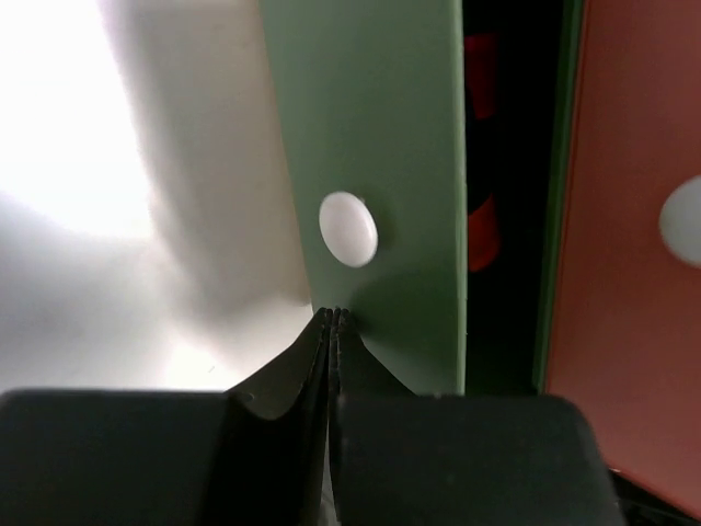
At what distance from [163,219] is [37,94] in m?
0.07

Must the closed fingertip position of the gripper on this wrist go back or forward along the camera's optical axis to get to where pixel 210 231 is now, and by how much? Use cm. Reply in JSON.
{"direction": "forward", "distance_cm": 6.6}

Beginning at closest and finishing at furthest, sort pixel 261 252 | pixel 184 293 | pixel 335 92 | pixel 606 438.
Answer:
1. pixel 335 92
2. pixel 606 438
3. pixel 184 293
4. pixel 261 252

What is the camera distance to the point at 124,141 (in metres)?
0.18

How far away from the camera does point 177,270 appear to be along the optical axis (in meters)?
0.21

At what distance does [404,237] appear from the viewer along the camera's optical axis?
117 mm

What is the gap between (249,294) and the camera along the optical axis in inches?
9.44

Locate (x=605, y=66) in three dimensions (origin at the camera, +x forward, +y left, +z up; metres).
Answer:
(0.102, -0.061, 0.049)

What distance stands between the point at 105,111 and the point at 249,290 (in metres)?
0.11

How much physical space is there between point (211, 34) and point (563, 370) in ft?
0.65

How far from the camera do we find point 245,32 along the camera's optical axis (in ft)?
0.66

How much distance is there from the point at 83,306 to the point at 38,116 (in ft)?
0.26

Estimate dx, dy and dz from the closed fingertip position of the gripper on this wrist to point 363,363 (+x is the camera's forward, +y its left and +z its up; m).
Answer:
(-0.054, -0.009, -0.004)

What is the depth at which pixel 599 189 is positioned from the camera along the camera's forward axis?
113mm

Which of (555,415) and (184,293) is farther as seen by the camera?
(184,293)

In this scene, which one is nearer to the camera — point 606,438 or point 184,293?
point 606,438

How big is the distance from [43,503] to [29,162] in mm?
173

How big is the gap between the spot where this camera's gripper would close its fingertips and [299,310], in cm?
12.2

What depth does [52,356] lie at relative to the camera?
181mm

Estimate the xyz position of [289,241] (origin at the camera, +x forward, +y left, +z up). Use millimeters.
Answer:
(249, 35, 16)

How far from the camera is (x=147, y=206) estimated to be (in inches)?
7.55

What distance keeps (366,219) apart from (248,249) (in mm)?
125

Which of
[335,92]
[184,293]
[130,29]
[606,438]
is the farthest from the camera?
[184,293]

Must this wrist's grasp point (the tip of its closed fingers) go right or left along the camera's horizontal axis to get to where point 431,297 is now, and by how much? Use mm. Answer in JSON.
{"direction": "right", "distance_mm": 28}

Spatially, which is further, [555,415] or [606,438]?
[606,438]

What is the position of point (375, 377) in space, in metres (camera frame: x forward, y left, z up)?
(0.087, -0.005, -0.022)

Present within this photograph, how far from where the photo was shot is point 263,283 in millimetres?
245
